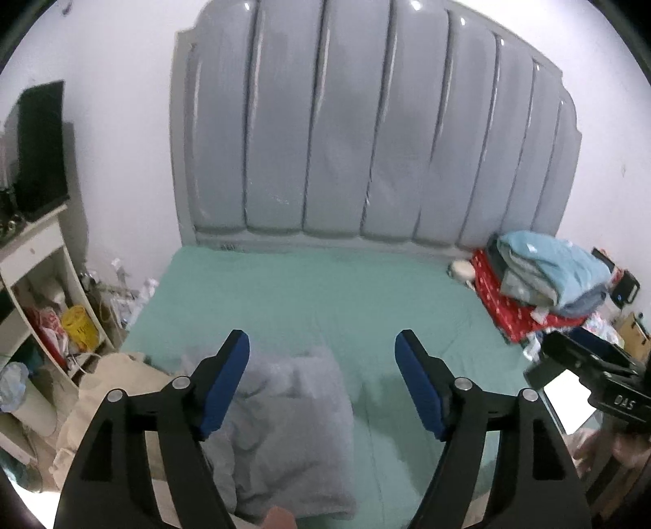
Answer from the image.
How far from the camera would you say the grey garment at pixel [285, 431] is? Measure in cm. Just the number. 35.0
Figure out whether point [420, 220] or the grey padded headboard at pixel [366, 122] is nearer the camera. grey padded headboard at pixel [366, 122]
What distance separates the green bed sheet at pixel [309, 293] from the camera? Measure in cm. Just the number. 65.9
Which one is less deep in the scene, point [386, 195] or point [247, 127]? point [247, 127]
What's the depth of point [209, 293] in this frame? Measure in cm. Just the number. 59.9
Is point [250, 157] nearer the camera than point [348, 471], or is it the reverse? point [348, 471]
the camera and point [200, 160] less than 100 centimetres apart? yep
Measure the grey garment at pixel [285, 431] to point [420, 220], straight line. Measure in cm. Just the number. 65.8
